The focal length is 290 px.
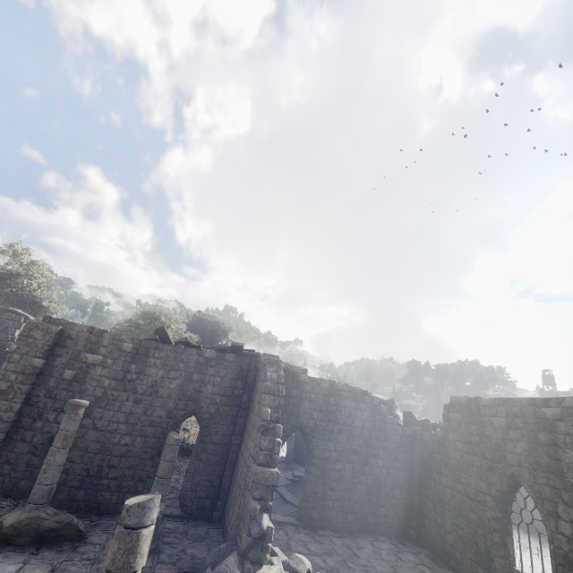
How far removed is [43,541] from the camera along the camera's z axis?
8.73 meters

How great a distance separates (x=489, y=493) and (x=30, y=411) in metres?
18.8

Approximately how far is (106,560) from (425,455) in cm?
1550

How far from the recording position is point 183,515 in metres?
12.0

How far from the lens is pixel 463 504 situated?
12.2 metres

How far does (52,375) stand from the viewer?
488 inches

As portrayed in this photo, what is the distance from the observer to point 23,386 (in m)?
11.7

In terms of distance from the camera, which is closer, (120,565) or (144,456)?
(120,565)

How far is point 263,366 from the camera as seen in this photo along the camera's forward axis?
12.2m

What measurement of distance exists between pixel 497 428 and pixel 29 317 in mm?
26416

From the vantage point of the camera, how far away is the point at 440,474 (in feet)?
45.0

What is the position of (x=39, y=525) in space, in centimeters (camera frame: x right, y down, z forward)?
(-745, 720, 865)

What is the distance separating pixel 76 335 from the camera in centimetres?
1311

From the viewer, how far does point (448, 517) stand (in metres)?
12.7

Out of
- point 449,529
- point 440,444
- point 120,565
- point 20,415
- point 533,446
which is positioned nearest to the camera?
point 120,565

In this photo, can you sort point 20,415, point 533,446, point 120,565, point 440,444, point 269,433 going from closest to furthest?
point 120,565, point 269,433, point 533,446, point 20,415, point 440,444

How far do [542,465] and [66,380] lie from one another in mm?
18696

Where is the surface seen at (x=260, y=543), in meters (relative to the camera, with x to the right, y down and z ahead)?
(-0.73, 7.10, 7.90)

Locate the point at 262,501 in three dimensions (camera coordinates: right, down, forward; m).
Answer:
(-0.70, 6.32, 8.41)

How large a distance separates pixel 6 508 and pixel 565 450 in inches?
757

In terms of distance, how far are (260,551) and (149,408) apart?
7786mm

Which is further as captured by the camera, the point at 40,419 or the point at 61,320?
the point at 61,320

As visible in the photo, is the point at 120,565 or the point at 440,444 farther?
the point at 440,444
